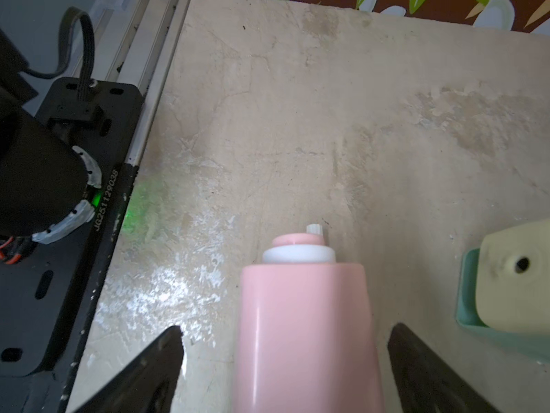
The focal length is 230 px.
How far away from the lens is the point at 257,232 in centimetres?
17.6

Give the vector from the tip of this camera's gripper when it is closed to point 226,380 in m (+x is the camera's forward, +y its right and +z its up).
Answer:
(0.048, -0.034, -0.049)

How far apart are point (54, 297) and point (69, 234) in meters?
0.04

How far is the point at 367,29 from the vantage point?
0.869 ft

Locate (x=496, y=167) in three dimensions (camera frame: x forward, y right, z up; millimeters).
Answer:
(207, 207, 34)

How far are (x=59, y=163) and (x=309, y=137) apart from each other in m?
0.17

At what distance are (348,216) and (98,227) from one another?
0.602 feet

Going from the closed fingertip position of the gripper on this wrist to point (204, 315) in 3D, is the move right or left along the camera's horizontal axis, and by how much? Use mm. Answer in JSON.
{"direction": "left", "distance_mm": 51}

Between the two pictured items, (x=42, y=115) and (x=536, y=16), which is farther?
(x=536, y=16)

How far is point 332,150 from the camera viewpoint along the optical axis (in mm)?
205

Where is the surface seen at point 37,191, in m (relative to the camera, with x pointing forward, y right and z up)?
(0.133, -0.130, 0.008)

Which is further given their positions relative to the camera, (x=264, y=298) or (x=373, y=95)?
(x=373, y=95)

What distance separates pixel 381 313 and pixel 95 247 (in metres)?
0.20

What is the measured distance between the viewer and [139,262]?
0.17m

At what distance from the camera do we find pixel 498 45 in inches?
10.57

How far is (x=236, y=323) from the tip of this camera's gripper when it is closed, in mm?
69

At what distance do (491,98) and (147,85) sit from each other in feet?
1.14

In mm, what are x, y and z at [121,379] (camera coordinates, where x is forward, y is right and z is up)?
(69, -44, -46)

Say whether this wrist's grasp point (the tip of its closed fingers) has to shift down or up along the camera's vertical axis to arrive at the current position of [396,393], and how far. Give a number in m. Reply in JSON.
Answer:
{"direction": "down", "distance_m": 0.060}

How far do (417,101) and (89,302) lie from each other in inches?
12.50

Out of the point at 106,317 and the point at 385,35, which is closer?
the point at 106,317

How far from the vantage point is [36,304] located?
0.14 meters

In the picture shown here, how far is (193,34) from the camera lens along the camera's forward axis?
0.25 m

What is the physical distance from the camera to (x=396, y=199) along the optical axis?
0.626ft

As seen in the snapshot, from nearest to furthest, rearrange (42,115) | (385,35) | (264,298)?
(264,298) < (42,115) < (385,35)

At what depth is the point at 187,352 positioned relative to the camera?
148 millimetres

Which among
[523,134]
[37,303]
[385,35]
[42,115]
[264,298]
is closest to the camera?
[264,298]
